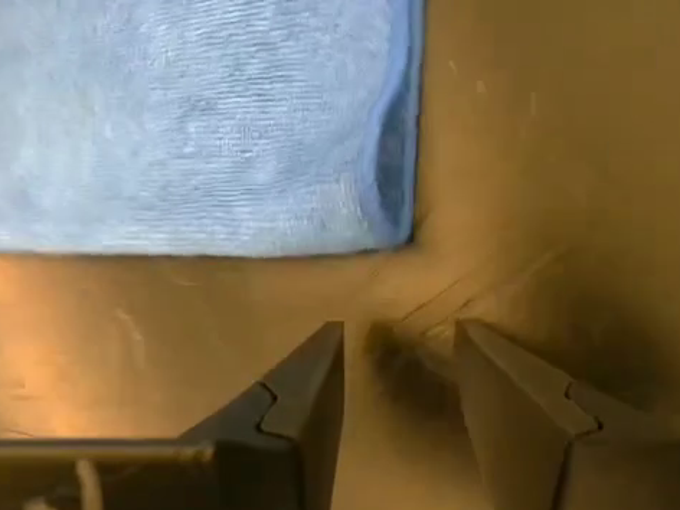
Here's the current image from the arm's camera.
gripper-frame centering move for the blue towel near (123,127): Left: 8.2 centimeters, up: 4.6 centimeters.
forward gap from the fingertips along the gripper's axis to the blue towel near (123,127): 5.0 centimeters.
